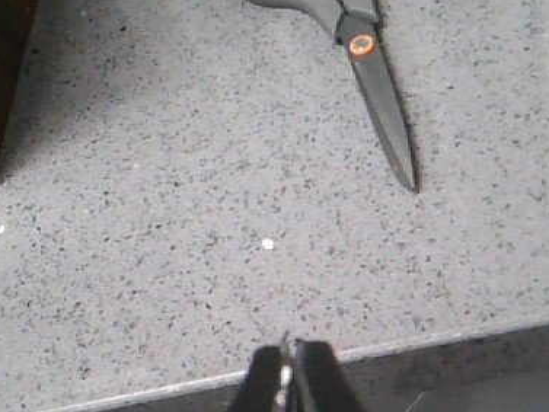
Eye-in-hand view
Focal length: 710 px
sensor-to-point at (462,353) distance (millimeters): 240
the point at (382,146) distance from viewpoint (millimeters): 289
the point at (191,363) depth estimate (millimeters): 258
range to the point at (373,45) (millimeters): 314
the point at (47,389) z-depth (millimeters): 271
